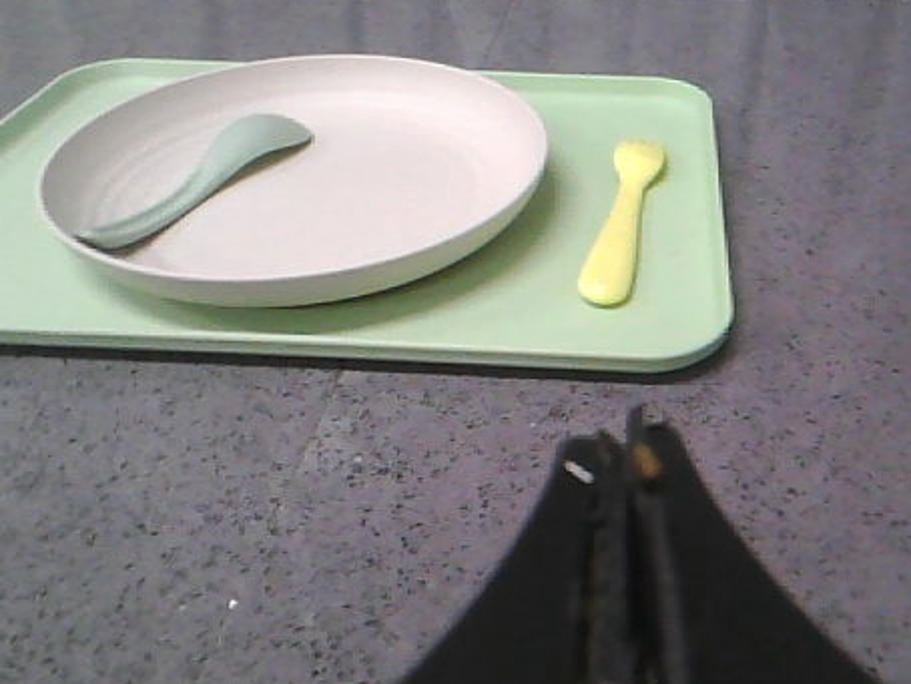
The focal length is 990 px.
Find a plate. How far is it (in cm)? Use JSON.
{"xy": [420, 163], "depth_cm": 51.0}
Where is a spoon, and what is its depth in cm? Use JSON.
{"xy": [259, 133], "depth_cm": 50.3}
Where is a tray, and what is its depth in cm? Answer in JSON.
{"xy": [504, 307], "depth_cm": 40.8}
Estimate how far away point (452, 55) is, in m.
0.657
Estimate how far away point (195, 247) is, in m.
0.438
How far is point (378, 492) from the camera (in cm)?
32.4
